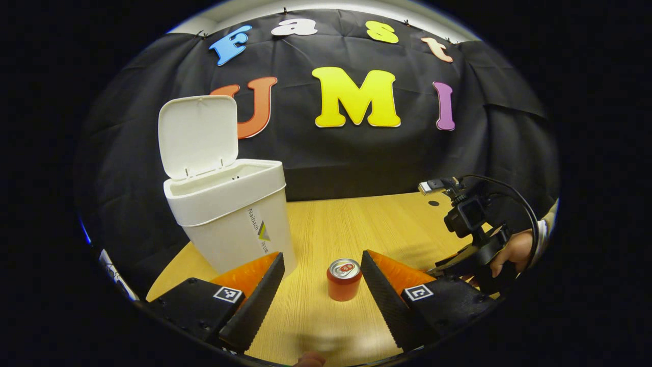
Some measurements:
Input: For this image, determine the depth of the surface at <339, 94>. Tell me briefly.
Output: The depth is 521 millimetres.
Input: Guess how far the surface at <418, 92> is from the lens. Tell me briefly.
Output: Around 517 millimetres.
Input: So which is further, the surface at <332, 76> or the surface at <257, 286>? Tell me briefly.
Output: That's the surface at <332, 76>.
Input: State how much farther from the camera the surface at <406, 184> is than the surface at <318, 237>. Tell me briefly.
Output: The surface at <406, 184> is 219 millimetres farther back.
Input: How far from the surface at <257, 286> is the surface at <318, 237>? Tell me briefly.
Output: Just about 408 millimetres.
